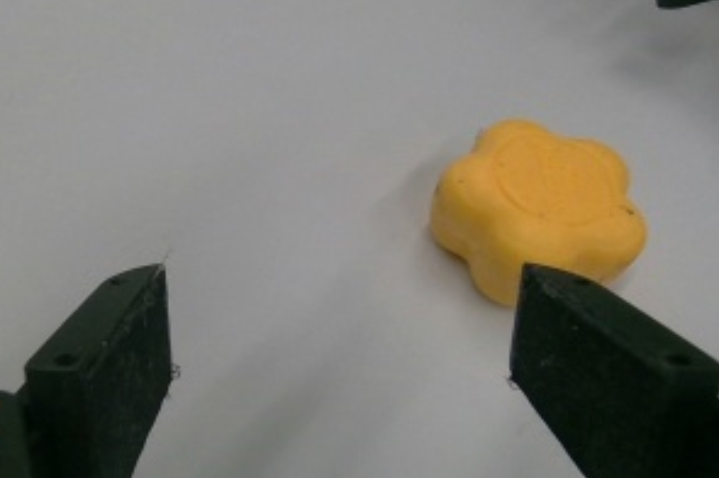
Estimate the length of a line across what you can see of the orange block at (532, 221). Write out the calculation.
Real size ≈ 6.6 cm
Opposite edges: (471, 279), (611, 147)
Apparent size = sqrt((611 - 471)^2 + (279 - 147)^2) = 192 px
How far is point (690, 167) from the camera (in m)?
0.221
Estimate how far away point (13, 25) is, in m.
0.259
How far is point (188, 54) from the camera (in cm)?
25.0
